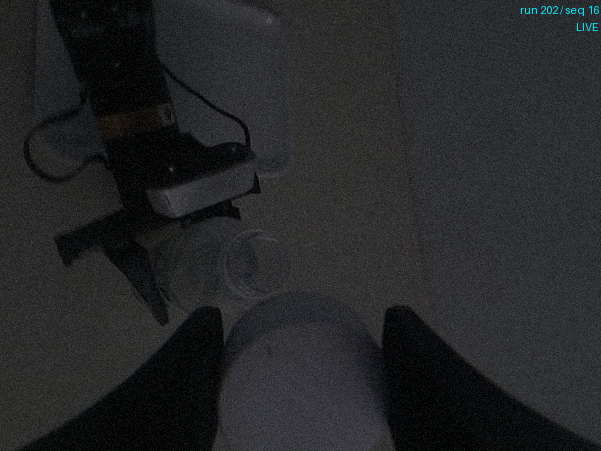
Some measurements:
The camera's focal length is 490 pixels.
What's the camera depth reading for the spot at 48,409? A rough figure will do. 41 centimetres
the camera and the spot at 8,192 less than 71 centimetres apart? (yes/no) Yes
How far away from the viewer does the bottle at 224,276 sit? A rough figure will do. 29 centimetres
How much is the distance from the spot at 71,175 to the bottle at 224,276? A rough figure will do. 23 centimetres
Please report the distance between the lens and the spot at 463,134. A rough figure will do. 60 centimetres
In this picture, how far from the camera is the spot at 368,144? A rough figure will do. 65 centimetres
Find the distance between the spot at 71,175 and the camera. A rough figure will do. 44 centimetres
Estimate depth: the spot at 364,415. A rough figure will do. 7 centimetres
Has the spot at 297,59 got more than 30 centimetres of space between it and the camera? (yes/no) Yes
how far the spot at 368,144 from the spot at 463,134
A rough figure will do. 12 centimetres
